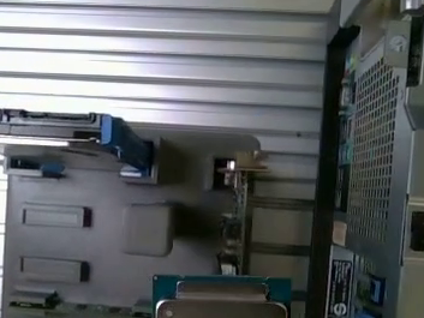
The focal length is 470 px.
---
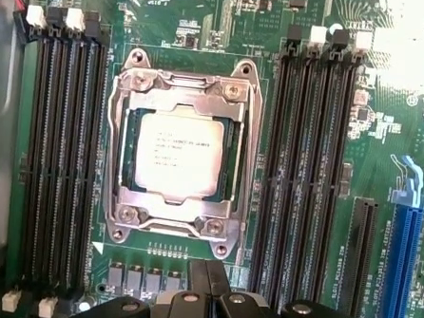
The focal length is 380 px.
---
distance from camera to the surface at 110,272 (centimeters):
19.5
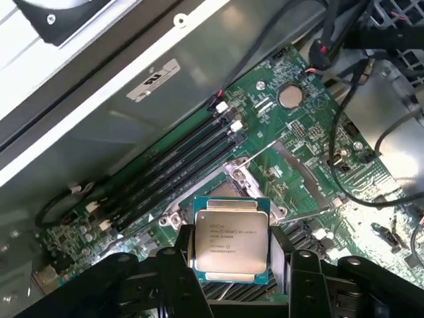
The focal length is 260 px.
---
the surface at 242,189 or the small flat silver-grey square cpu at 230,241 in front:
small flat silver-grey square cpu at 230,241
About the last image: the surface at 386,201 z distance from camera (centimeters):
22.9
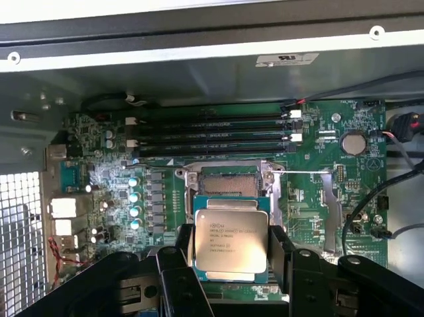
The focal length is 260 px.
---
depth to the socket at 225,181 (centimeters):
24.6
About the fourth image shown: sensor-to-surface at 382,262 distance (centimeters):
24.3
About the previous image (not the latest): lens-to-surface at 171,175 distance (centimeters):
24.4
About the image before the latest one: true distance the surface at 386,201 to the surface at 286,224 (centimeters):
8.9
